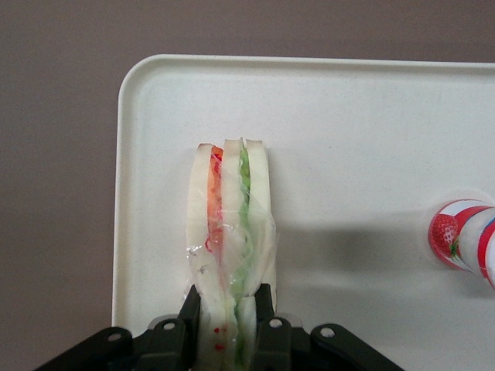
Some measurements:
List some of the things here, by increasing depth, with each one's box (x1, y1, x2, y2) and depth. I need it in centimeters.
red and white bottle: [428, 199, 495, 288]; 17.9 cm
white tray: [113, 56, 495, 371]; 21.7 cm

